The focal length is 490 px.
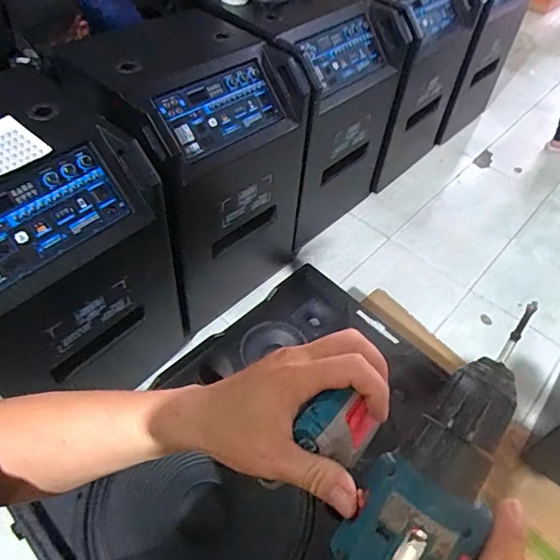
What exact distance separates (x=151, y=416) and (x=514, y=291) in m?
1.929

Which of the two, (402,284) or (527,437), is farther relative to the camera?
(402,284)

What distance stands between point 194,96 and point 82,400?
1.111 meters

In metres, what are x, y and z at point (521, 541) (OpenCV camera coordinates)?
(0.128, 0.139, 0.266)

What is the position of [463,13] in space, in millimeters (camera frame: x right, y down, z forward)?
(774, -1124, 1993)

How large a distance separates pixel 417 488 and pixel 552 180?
2.665 meters

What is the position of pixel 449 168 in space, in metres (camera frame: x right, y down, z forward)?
(0.885, -0.585, 2.513)

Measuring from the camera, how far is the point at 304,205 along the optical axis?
1931 mm

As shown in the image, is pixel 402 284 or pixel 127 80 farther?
pixel 402 284

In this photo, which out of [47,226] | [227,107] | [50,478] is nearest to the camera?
[50,478]

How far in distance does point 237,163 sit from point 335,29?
0.659 metres

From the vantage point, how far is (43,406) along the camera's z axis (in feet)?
1.291

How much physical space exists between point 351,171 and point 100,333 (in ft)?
3.806

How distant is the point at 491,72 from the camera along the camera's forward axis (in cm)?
245.9

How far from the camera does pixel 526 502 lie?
1534 millimetres

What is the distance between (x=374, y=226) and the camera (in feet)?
7.107

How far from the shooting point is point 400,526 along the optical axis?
26.7 centimetres

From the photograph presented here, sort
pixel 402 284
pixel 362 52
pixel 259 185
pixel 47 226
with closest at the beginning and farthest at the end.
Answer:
1. pixel 47 226
2. pixel 259 185
3. pixel 362 52
4. pixel 402 284

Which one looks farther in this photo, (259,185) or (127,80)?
(259,185)

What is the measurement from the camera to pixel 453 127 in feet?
8.635

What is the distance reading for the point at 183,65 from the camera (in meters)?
1.334

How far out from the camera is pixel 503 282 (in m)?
2.001

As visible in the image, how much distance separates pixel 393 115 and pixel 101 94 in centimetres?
116.6
